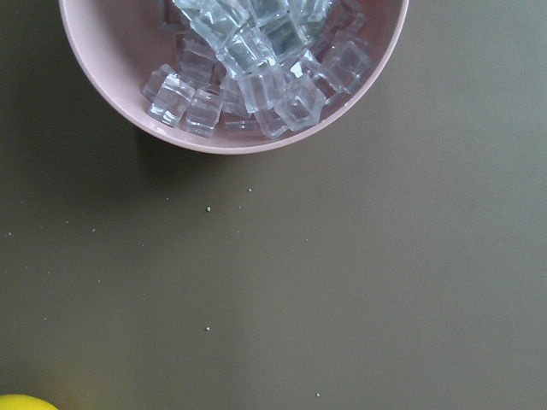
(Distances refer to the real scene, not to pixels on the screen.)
range point (13, 43) to point (62, 336): 25.0 cm
lens-to-point (171, 343) distance: 33.4 cm
point-to-point distance point (167, 49)–point (443, 34): 21.5 cm
